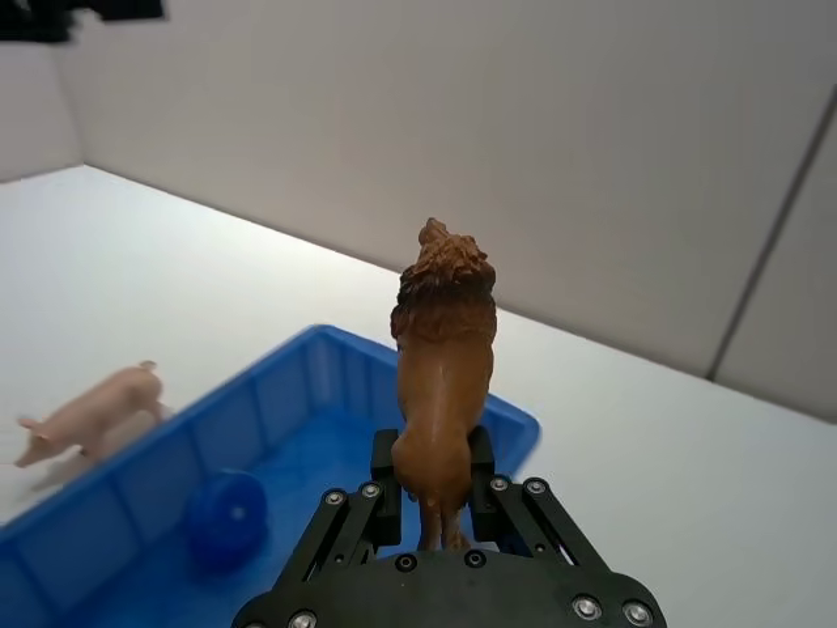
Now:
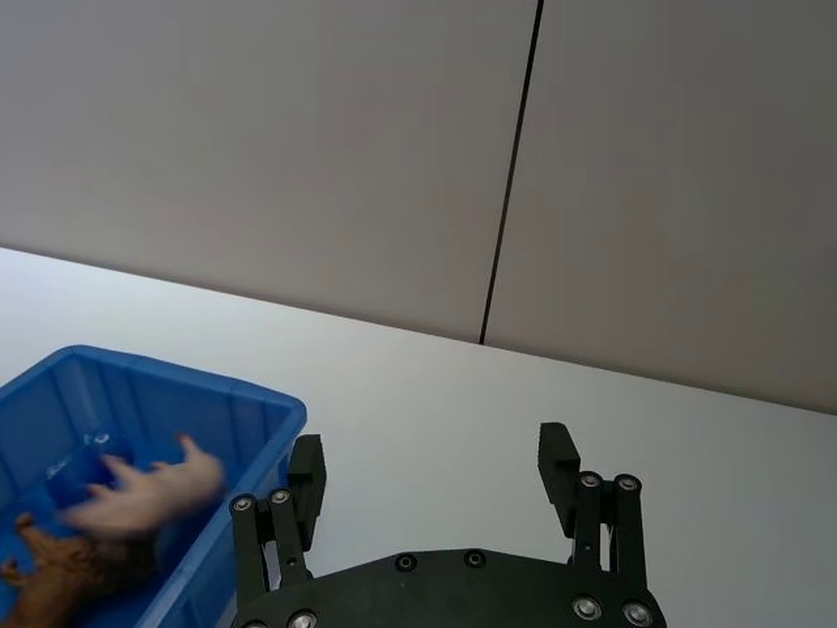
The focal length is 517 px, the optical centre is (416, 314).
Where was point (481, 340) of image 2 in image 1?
[711, 377]
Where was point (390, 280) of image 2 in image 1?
[615, 297]
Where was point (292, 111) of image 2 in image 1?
[541, 112]
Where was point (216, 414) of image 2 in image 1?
hidden
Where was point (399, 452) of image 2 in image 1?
[617, 488]
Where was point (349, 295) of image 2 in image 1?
[566, 306]
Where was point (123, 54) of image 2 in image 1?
[385, 52]
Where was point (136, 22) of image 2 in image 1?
[403, 22]
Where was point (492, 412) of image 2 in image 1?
[728, 466]
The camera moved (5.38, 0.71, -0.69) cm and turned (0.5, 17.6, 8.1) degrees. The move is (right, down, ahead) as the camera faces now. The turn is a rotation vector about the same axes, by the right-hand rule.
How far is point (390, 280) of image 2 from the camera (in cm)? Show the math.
In image 1: (615, 297)
Lens distortion: small
With the camera's turn undone = (615, 297) rotated by (-0.5, -17.6, -8.1) degrees = (444, 287)
Shift in x = 444 - 390 = 54 px
Pixels from centre = 444 - 416 = 28 px
Depth = (focal length · move right - pixels from centre · move ahead) / shift = (517 · 5.38 - 28 · (-0.69)) / 54 = (2781.46 - (-19.32)) / 54 = 2800.78 / 54 = 51.9 cm
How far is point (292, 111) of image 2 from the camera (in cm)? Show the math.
In image 1: (541, 112)
Lens distortion: small
With the camera's turn undone = (541, 112) rotated by (-0.5, -17.6, -8.1) degrees = (352, 117)
Shift in x = 352 - 292 = 60 px
Pixels from centre = 352 - 416 = -64 px
Depth = (focal length · move right - pixels from centre · move ahead) / shift = (517 · 5.38 - (-64) · (-0.69)) / 60 = (2781.46 - 44.16) / 60 = 2737.3 / 60 = 45.6 cm
